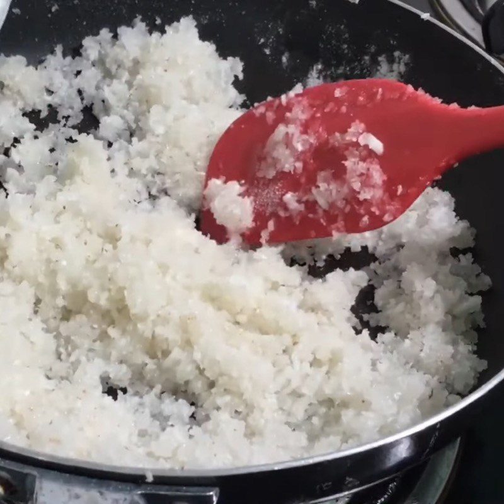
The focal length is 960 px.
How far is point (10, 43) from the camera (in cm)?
36.5
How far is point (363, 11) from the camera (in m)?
0.353
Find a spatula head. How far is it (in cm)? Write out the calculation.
Position in the image: (324, 162)
Edge pixels: (205, 200), (446, 123)
Apparent size = sqrt((446 - 205)^2 + (200 - 123)^2) = 253 px
Physical size ≈ 8.8 cm
Depth = focal length * physical size / apparent size = 960 * 8.8 / 253 = 33.4 cm
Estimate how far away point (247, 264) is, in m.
0.326
